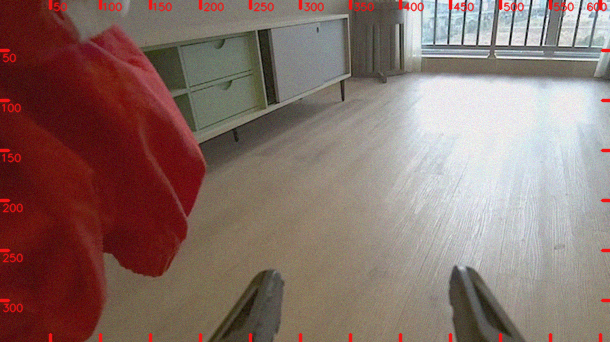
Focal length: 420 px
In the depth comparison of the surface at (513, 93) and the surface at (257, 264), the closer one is the surface at (257, 264).
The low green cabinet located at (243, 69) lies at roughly 6ft from the camera.
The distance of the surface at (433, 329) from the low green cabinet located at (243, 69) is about 5ft.
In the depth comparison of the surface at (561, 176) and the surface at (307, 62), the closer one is the surface at (561, 176).
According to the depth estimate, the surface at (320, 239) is 4ft from the camera.
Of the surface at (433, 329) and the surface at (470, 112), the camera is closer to the surface at (433, 329).
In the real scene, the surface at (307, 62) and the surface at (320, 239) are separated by 4ft, point to point.
